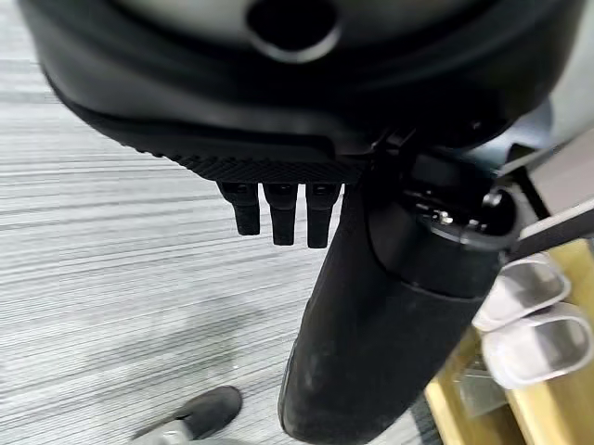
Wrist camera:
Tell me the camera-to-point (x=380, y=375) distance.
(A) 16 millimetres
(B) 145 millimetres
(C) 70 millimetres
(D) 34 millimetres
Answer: (C) 70 millimetres
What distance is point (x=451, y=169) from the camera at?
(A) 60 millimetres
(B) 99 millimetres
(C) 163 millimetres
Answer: (A) 60 millimetres
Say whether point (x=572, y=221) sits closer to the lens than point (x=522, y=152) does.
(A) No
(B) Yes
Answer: (A) No
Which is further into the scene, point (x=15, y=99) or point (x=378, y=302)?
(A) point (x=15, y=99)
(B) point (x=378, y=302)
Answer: (A) point (x=15, y=99)
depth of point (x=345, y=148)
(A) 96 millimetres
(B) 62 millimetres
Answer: (B) 62 millimetres
